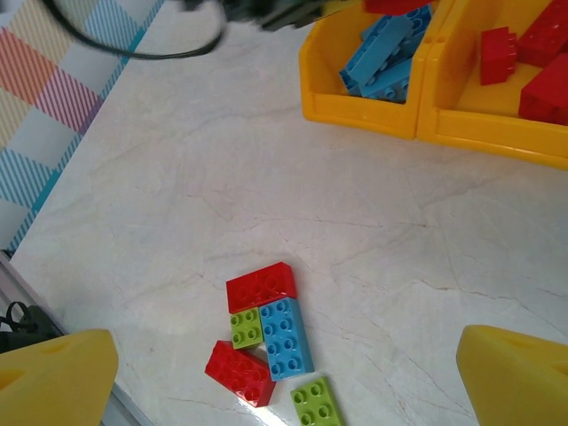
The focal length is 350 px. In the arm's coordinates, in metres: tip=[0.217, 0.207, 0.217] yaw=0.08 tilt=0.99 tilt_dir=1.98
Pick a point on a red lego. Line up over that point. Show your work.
Red lego: pixel (243, 373)
Going straight down, the gripper lands at: (408, 369)
Gap right in the picture ≈ -0.135 m
Gap up in the picture ≈ -0.001 m
Picture right, in the arm's axes = (cos(yaw), sin(yaw)) = (cos(0.08), sin(0.08)) = (0.997, 0.080)
Picture up, in the arm's axes = (-sin(yaw), cos(yaw)) = (-0.080, 0.997)
Move = gap right × picture right + gap up × picture up = -0.135 × (0.997, 0.080) + (-0.001) × (-0.080, 0.997) = (-0.135, -0.012) m
Target = tip + move = (0.217, 0.207) + (-0.135, -0.012) = (0.082, 0.195) m
Length of the move = √((-0.135)² + (-0.012)²) = 0.136 m
Lined up before moving (within 0.02 m)? 0.136 ≥ 0.02, so no
